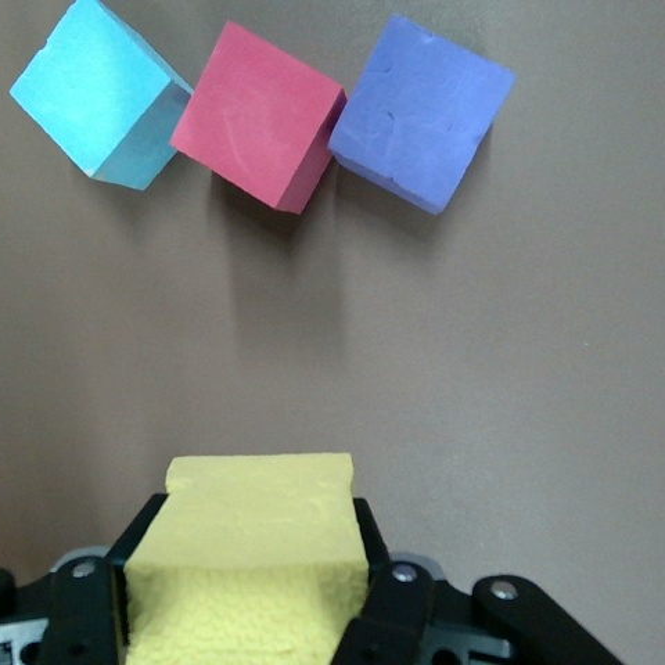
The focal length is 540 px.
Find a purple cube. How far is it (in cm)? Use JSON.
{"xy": [428, 97], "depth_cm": 22.4}
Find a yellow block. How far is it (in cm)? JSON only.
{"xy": [247, 574], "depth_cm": 12.4}
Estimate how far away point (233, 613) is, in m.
0.124
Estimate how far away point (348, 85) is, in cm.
28.4
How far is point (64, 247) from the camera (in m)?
0.330
